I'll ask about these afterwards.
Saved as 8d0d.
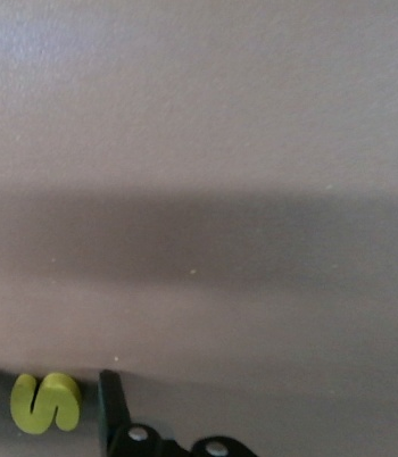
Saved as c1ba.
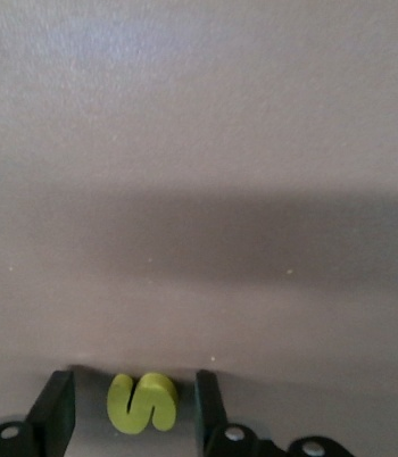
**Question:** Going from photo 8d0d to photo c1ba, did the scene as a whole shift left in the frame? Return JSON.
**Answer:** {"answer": "no"}

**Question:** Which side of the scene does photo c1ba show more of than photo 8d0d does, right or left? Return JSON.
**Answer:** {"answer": "left"}

